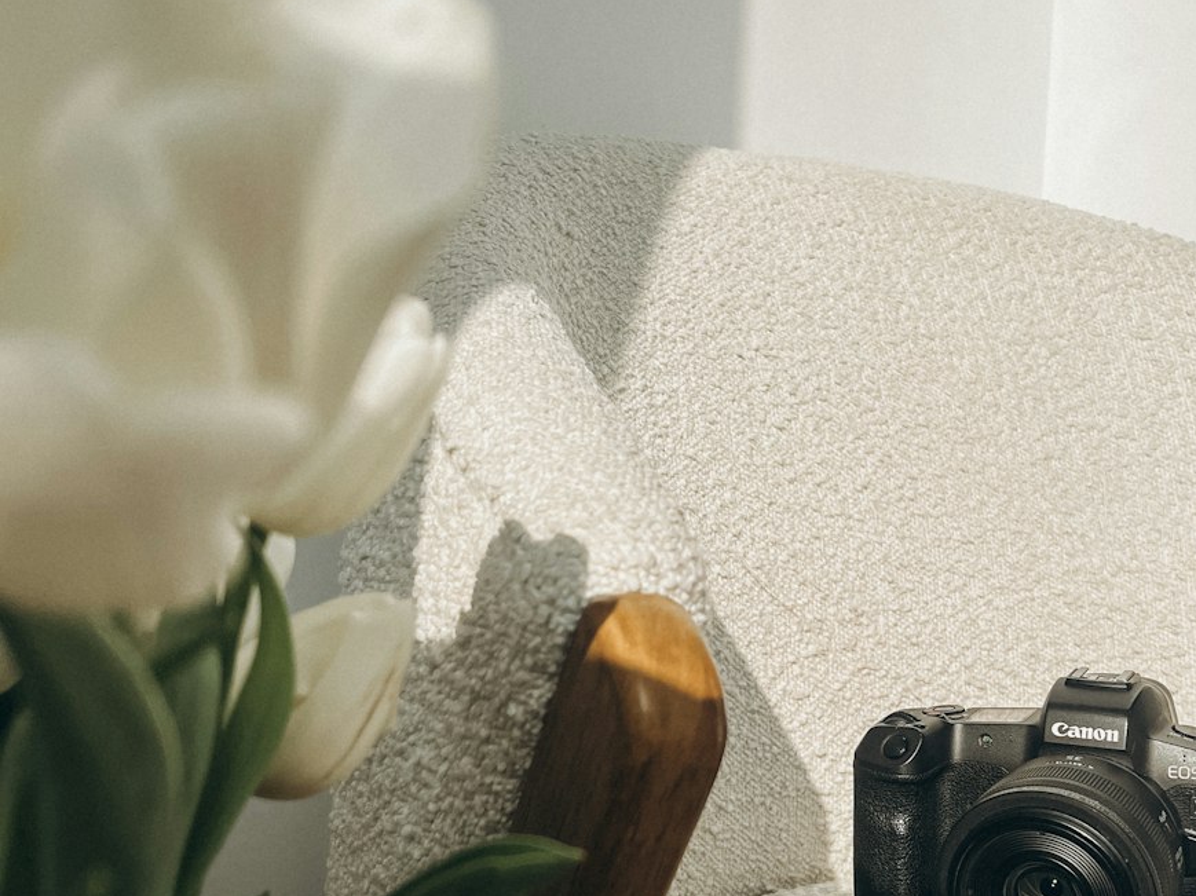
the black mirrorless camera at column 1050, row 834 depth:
677 mm
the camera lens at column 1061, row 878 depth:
666 mm
